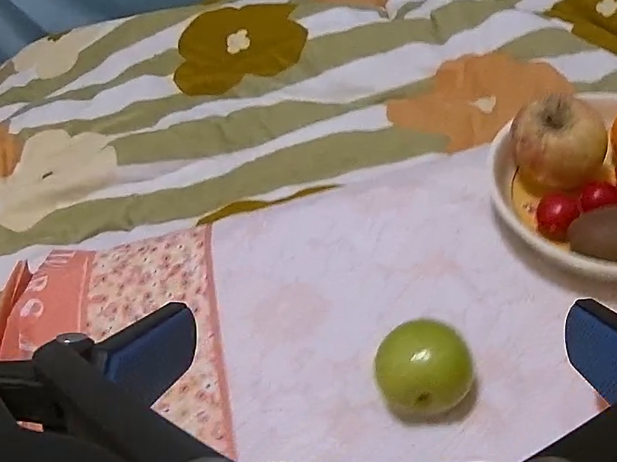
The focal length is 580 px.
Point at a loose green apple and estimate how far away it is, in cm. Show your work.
Pixel: (423, 368)
Opposite edges: (375, 381), (473, 360)
Size in the image = √((473 − 375)² + (381 − 360)²) = 100 px
Actual size ≈ 5.3 cm
Distance from the camera = focal length × actual size ÷ size in the image = 580 × 5.3 ÷ 100 = 30.7 cm
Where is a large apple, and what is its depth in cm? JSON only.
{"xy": [559, 130], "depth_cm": 39.4}
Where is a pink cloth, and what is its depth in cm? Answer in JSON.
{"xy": [312, 281], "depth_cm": 39.9}
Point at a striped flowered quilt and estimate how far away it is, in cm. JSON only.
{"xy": [235, 72], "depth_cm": 97.5}
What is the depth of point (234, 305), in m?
0.390
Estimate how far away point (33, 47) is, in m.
1.175
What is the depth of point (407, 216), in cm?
43.6
